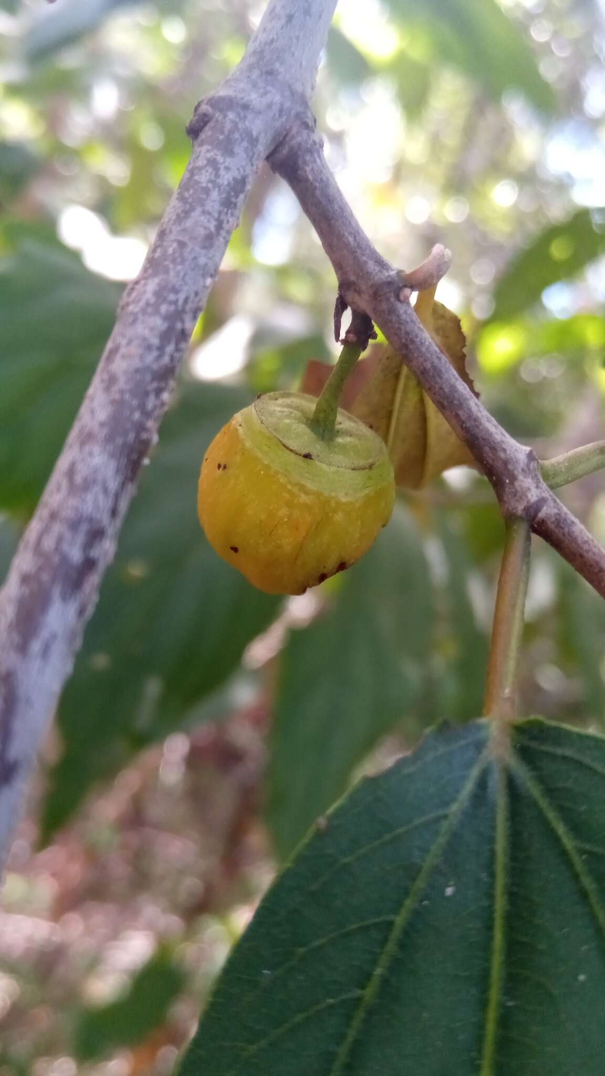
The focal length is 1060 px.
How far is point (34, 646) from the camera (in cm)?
5.4
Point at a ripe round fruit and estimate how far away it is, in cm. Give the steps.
Pixel: (292, 494)
Edge pixels: (199, 511), (391, 475)
Size in pixels = sqrt((391 - 199)^2 + (511 - 475)^2) = 195 px
Physical size: about 1.2 cm
Depth = focal length * physical size / size in pixels = 1060 * 1.2 / 195 = 6.5 cm
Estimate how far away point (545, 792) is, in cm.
6.8
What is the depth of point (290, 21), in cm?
6.5
